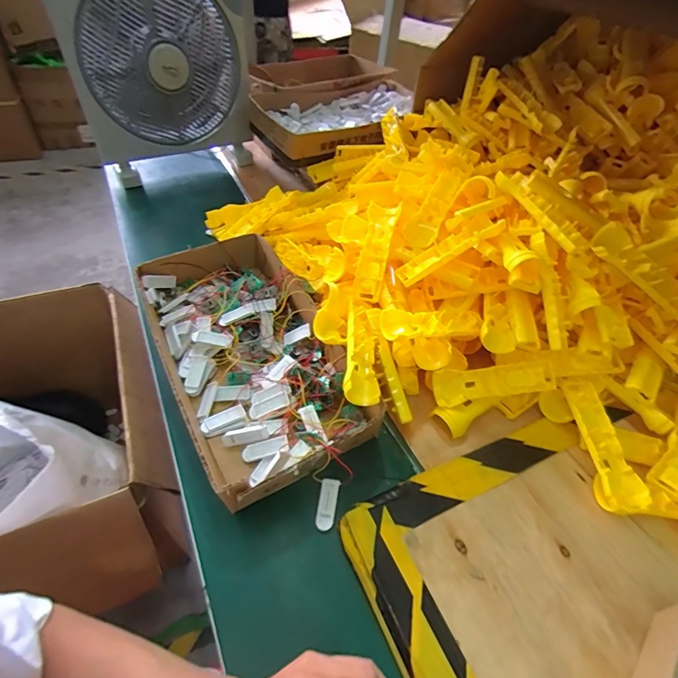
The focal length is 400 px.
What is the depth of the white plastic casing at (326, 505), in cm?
47.8
